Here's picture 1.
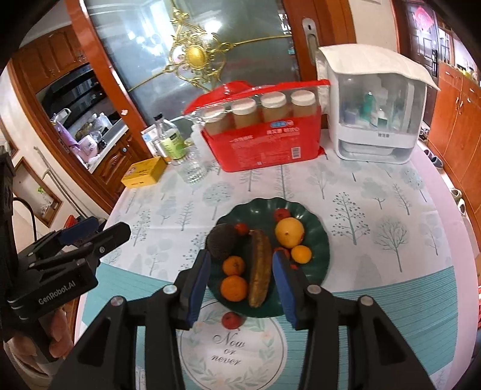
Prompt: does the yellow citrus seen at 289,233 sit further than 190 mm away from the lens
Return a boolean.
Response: True

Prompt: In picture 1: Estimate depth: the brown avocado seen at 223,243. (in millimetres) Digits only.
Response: 324

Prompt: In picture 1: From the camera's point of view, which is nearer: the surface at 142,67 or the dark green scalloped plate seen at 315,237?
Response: dark green scalloped plate seen at 315,237

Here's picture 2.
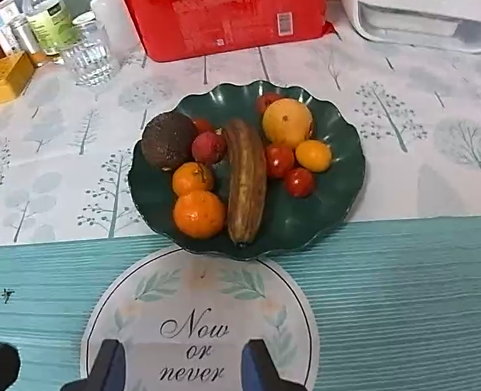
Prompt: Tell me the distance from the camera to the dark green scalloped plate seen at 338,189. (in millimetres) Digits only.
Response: 360

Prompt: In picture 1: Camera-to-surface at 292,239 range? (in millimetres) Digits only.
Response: 307

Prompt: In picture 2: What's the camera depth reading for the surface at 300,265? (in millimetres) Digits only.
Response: 334

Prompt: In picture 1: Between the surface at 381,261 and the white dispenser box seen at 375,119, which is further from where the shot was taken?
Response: white dispenser box seen at 375,119

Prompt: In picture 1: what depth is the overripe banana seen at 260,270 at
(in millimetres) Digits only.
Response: 280

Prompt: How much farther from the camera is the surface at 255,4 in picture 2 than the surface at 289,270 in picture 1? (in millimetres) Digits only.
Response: 409

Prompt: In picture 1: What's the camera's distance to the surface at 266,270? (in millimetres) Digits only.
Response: 281

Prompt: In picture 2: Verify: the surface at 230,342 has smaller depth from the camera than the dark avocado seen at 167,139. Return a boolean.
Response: True

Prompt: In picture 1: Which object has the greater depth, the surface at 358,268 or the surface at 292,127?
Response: surface at 292,127

